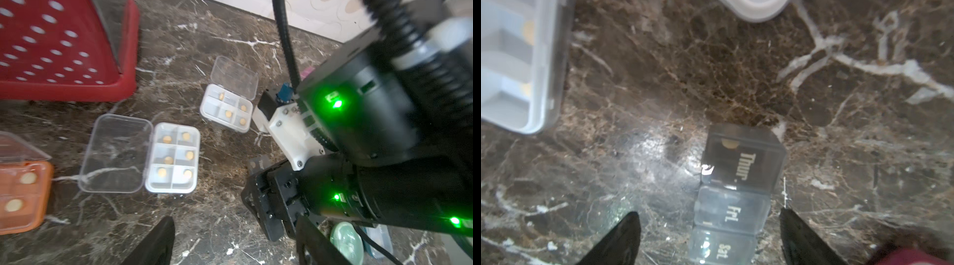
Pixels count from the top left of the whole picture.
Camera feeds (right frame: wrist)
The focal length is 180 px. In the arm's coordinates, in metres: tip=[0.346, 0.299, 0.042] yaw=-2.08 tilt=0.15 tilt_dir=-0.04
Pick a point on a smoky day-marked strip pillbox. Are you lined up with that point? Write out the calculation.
Smoky day-marked strip pillbox: pixel (734, 195)
Going straight down, the gripper lands at: (712, 212)
Gap right in the picture ~ 0.012 m
Gap up in the picture ~ 0.012 m
Picture right, in the arm's axes = (cos(yaw), sin(yaw)) = (cos(-2.08), sin(-2.08)) = (-0.487, -0.873)
Picture up, in the arm's axes = (-sin(yaw), cos(yaw)) = (0.873, -0.487)
Move = gap right * picture right + gap up * picture up = 0.012 * (-0.487, -0.873) + 0.012 * (0.873, -0.487) = (0.005, -0.016) m
Target = tip + move = (0.346, 0.299) + (0.005, -0.016) = (0.351, 0.283) m
Distance to move = sqrt(0.005**2 + (-0.016)**2) = 0.017 m
Lined up (within 0.02 m)? 0.017 < 0.02, so yes
